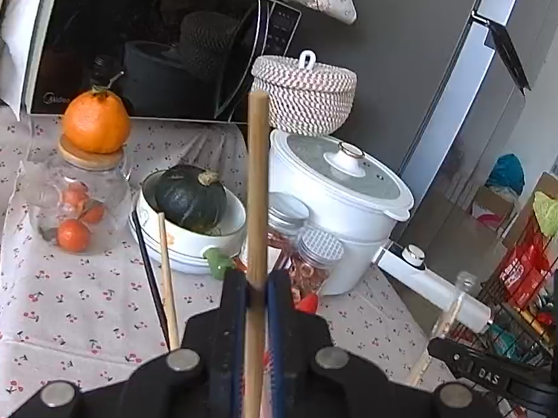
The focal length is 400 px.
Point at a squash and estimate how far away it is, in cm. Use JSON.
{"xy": [191, 194], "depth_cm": 50.4}
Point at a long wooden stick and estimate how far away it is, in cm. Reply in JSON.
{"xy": [260, 209], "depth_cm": 13.6}
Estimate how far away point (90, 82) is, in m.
0.509
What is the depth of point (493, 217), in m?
2.376
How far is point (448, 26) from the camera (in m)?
0.676
